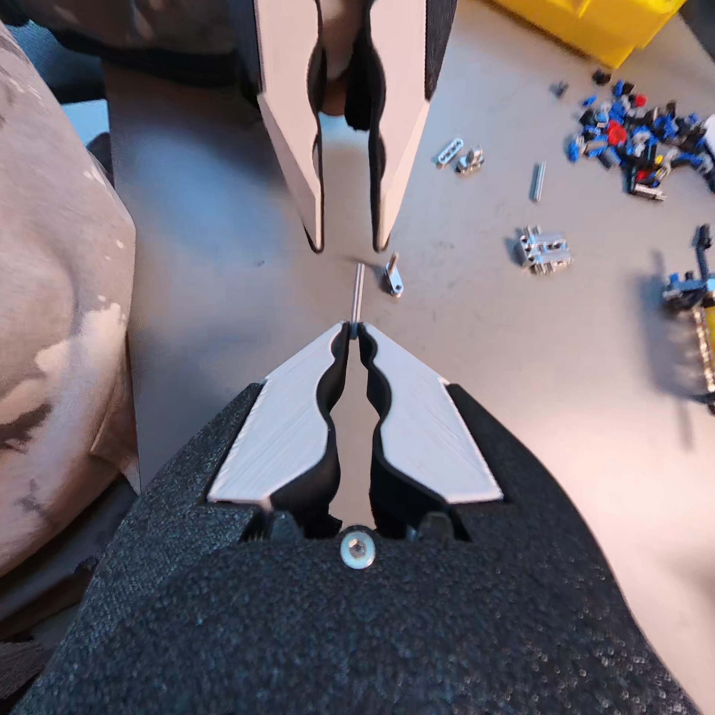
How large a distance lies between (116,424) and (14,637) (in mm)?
144

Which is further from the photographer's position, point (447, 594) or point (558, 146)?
point (558, 146)

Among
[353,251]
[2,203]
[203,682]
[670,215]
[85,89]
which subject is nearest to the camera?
[203,682]

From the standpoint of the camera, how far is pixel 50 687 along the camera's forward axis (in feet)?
0.134

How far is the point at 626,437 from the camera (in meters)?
0.201

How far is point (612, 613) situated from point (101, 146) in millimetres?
373

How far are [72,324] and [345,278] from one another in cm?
16.0

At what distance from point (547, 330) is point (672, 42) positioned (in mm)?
374

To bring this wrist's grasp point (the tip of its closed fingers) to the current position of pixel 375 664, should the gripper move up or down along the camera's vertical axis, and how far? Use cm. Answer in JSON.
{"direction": "down", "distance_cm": 5.5}

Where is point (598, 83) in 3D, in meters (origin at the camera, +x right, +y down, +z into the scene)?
(0.230, -0.260, 0.285)

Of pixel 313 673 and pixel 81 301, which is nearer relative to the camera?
pixel 313 673

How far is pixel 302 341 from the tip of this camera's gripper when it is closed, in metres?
0.060

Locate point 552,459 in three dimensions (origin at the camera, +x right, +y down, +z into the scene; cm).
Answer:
(12.6, 6.6, 19.3)

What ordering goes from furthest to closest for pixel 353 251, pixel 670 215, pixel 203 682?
pixel 670 215, pixel 353 251, pixel 203 682

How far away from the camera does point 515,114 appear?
0.269 metres

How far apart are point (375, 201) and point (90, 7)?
273 mm

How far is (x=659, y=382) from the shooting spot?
213mm

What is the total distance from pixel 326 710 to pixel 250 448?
4.9 cm

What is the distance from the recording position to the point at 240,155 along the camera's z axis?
0.233 m

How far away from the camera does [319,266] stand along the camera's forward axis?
8.48 inches

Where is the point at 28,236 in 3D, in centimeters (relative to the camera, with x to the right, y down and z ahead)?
(-16.5, -6.0, 15.0)

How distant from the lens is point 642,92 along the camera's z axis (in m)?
0.289

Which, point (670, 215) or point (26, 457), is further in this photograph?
point (670, 215)

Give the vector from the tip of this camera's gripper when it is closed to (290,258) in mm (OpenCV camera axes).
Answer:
(-48, -56, 62)

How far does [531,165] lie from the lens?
0.255 meters

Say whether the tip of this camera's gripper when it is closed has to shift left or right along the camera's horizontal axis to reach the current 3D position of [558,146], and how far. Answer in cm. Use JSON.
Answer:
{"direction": "right", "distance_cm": 17.6}

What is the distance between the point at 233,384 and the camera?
189 mm
